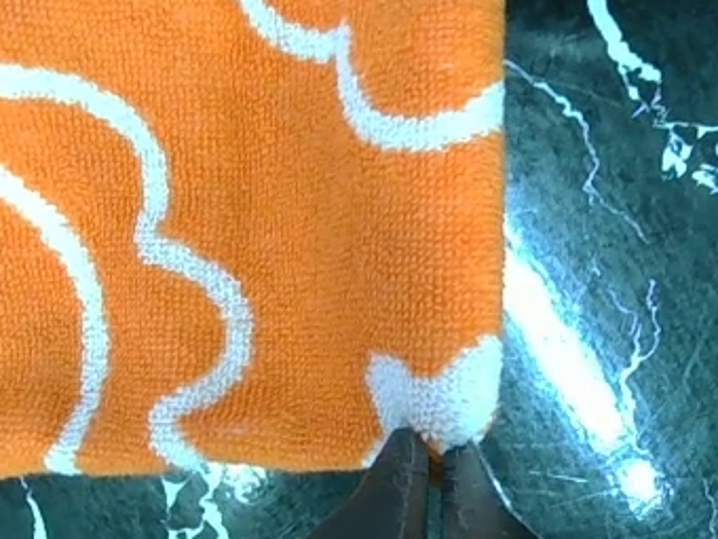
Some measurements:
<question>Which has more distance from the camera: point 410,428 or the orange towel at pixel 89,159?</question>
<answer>the orange towel at pixel 89,159</answer>
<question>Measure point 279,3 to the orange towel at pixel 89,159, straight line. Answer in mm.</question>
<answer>50 millimetres</answer>
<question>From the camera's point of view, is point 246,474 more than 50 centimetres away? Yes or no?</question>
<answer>no</answer>
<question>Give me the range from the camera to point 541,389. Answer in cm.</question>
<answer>19.4 centimetres</answer>
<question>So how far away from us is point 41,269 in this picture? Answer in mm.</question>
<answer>177 millimetres</answer>
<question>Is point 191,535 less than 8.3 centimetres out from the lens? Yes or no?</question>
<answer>no</answer>
